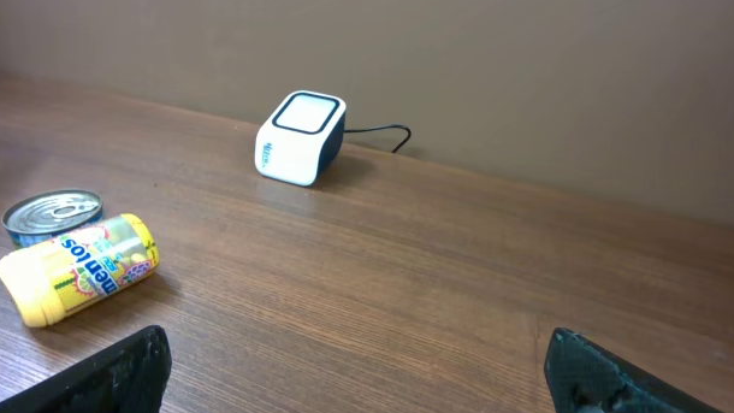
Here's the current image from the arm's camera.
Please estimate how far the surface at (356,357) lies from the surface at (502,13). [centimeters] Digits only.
45.8

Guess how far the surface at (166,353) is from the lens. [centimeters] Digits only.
9.4

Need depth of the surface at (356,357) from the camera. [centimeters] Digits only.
29.1

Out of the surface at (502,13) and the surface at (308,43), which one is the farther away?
surface at (308,43)

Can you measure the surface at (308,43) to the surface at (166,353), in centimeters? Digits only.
57.8

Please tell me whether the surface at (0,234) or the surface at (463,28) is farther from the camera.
surface at (463,28)

